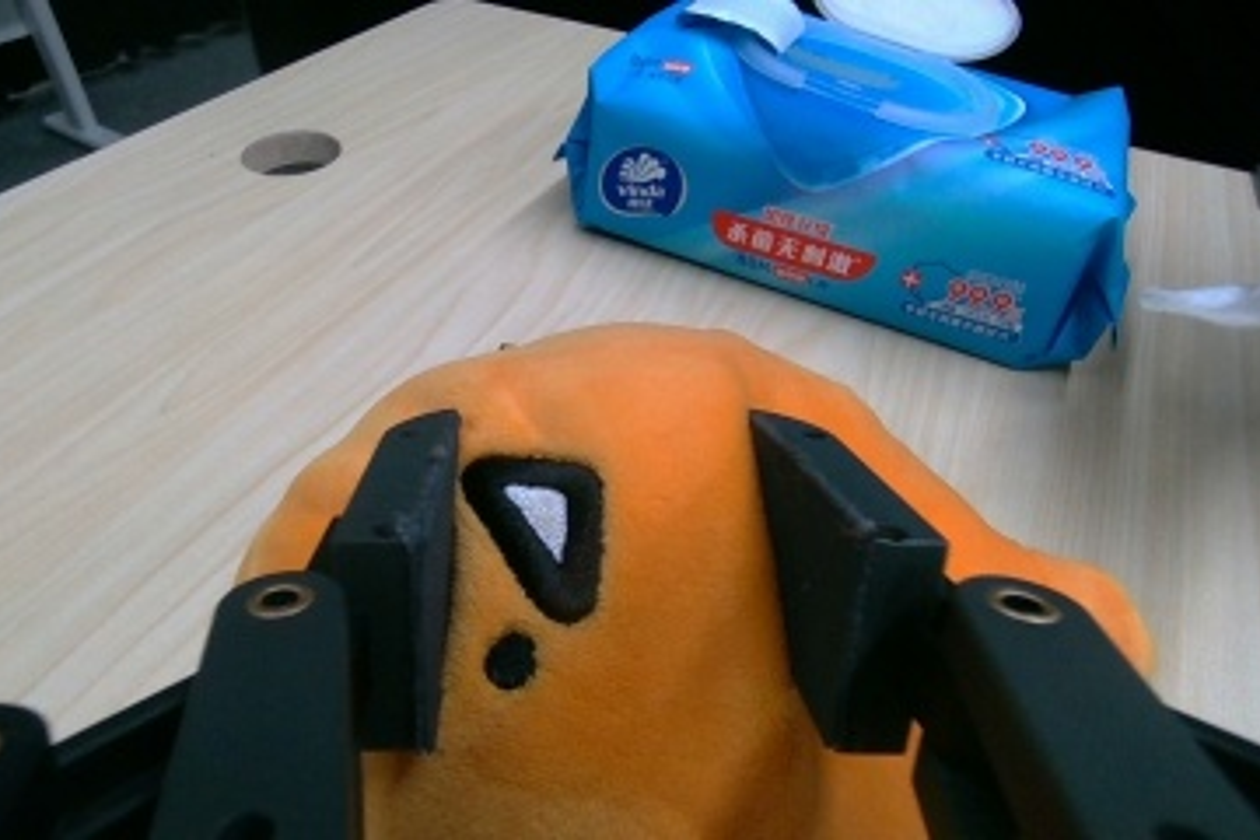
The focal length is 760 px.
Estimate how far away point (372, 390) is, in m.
0.26
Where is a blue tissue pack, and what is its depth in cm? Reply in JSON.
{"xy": [887, 183], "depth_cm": 25.5}
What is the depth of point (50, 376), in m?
0.26
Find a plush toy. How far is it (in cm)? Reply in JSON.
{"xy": [624, 729], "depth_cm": 8.7}
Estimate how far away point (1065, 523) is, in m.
0.23
